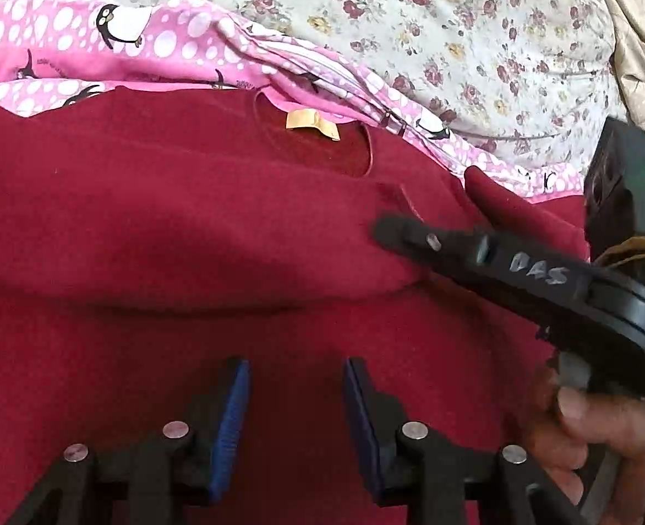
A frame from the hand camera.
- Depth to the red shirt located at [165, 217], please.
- I'd say 12.1 centimetres.
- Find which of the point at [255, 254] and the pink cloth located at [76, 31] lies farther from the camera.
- I'd go with the pink cloth located at [76, 31].
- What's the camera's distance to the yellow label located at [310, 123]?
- It's roughly 25.7 centimetres from the lens.
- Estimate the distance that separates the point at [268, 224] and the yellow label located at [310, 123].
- About 15.0 centimetres, straight-line.
